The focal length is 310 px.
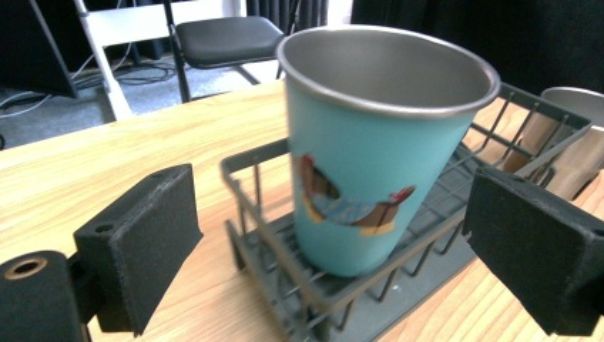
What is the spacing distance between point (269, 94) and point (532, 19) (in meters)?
1.069

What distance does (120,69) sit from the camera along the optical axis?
1830 millimetres

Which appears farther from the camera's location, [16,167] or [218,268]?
[16,167]

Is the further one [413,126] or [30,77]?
[30,77]

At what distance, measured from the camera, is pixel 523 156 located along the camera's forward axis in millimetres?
274

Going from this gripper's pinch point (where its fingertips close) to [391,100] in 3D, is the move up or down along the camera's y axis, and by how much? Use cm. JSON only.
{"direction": "up", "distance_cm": 4.6}

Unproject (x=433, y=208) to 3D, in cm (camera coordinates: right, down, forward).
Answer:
(10.0, 2.8, 23.4)

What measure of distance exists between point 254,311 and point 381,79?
165 millimetres

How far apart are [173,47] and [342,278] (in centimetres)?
102.7

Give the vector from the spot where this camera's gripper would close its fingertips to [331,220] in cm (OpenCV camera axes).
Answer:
(0.4, 1.5, 2.7)

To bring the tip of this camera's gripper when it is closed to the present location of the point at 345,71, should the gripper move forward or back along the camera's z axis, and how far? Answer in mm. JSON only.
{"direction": "forward", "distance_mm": 50}

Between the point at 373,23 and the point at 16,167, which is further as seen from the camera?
the point at 373,23

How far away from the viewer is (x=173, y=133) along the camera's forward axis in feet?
1.165

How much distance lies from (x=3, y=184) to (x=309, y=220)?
1.017ft

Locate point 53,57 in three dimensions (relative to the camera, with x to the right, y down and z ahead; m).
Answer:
(-0.997, -0.456, 1.229)

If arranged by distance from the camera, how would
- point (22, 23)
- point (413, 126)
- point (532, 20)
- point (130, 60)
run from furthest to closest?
1. point (130, 60)
2. point (22, 23)
3. point (532, 20)
4. point (413, 126)

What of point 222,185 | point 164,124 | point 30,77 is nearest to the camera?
point 222,185

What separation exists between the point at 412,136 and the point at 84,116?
176.0cm

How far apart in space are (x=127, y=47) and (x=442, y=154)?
2.102 meters

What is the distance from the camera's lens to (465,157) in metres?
0.281

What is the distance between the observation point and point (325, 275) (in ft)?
0.583

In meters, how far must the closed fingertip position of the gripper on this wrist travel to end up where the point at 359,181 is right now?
0.014

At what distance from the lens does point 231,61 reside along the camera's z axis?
1003 millimetres

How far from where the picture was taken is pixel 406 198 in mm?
129

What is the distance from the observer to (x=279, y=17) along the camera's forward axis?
2.080 metres

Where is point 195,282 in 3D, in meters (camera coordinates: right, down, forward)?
(-0.075, 0.079, 0.217)

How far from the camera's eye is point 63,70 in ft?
4.154
